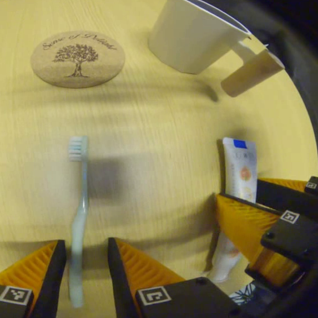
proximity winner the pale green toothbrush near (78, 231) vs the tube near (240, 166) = pale green toothbrush
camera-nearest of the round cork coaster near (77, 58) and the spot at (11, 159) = spot at (11, 159)
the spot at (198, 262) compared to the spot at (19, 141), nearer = spot at (19, 141)
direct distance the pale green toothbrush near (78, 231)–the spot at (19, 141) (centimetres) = 9.3
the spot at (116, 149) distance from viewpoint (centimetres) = 13.4
